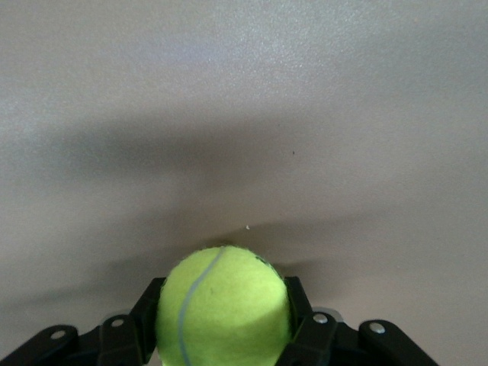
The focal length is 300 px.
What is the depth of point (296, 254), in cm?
16.5
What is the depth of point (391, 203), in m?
0.157
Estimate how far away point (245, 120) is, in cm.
14.2
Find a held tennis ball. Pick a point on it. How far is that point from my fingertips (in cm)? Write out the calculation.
Where the fingertips would meet: at (226, 291), depth ≈ 16.4 cm
Held tennis ball: at (223, 306), depth ≈ 11.7 cm
Ahead = object depth - fingertip depth = 11.7 - 16.4 = -4.7 cm
Right of the fingertips ≈ 0.2 cm
Down from the fingertips ≈ -1.1 cm
Total distance = √(ahead² + right² + down²) = √((-4.7)² + 0.2² + (-1.1)²) = 4.8 cm
